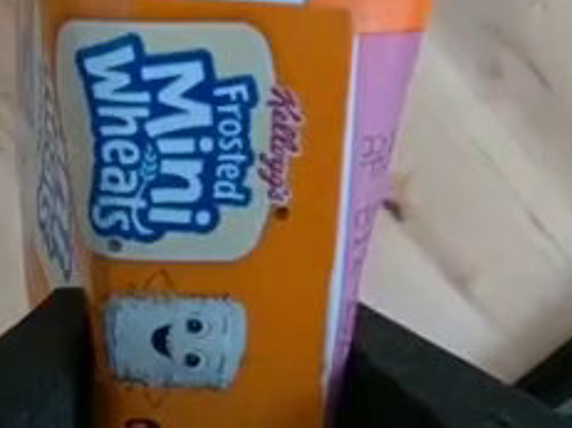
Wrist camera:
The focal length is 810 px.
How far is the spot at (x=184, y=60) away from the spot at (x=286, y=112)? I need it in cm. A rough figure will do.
1 centimetre
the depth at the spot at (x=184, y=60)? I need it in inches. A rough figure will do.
3 inches
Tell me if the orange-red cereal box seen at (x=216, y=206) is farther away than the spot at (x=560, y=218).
No
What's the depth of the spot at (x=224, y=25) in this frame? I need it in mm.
73 millimetres
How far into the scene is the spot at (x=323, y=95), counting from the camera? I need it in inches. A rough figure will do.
3 inches
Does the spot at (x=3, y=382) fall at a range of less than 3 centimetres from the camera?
No
